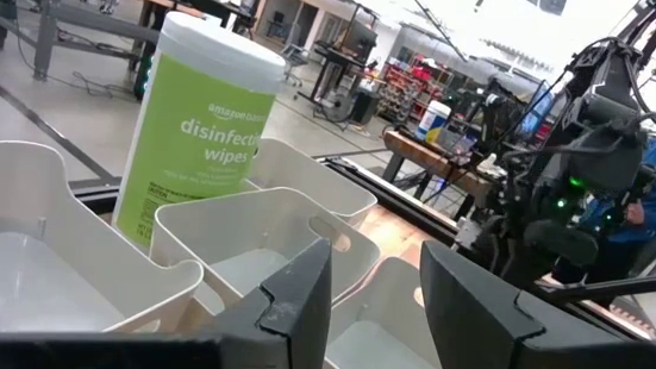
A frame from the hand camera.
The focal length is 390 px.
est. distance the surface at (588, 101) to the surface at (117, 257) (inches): 20.1
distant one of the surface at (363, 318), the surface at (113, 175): surface at (113, 175)
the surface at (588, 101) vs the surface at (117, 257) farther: surface at (588, 101)
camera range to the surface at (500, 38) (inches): 180.9
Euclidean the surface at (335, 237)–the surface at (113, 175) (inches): 81.5
